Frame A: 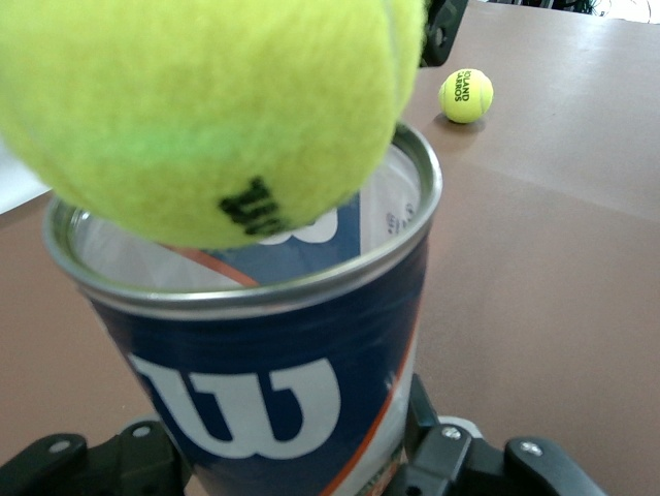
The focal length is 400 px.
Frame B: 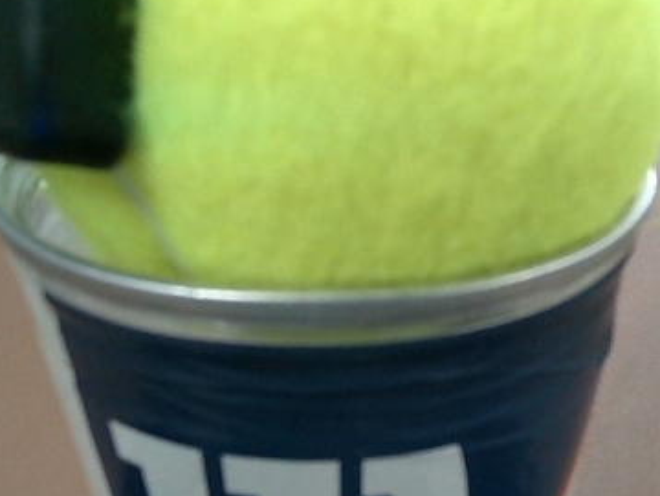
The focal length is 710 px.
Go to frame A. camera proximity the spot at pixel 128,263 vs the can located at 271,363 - the can located at 271,363
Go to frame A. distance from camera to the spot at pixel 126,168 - 60 millimetres
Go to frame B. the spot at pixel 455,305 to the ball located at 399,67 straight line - 21 millimetres
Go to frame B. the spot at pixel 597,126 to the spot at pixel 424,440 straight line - 34 millimetres
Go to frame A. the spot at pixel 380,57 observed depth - 62 millimetres
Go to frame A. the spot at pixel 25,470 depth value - 93 millimetres
